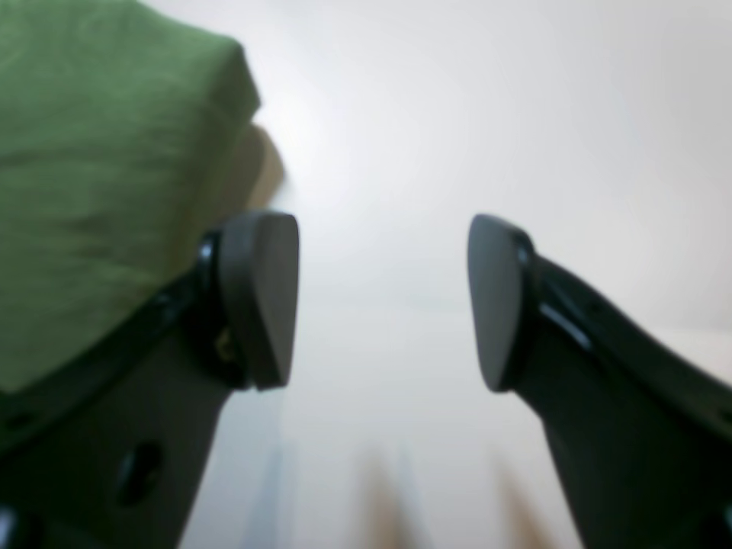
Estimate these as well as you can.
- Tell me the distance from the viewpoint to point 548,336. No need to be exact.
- About 77 mm.
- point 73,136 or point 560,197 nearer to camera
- Point 73,136.
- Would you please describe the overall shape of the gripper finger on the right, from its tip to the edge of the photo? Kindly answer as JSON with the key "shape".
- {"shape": "tapered, narrow at the tip and wider toward the edge of the photo"}
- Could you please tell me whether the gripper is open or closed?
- It is open.
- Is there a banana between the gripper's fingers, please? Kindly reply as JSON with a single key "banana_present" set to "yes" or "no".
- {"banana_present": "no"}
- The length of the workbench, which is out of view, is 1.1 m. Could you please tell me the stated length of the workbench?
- 1.1 m
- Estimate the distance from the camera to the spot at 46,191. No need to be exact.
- About 187 mm.
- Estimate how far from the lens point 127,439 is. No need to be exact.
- About 64 mm.
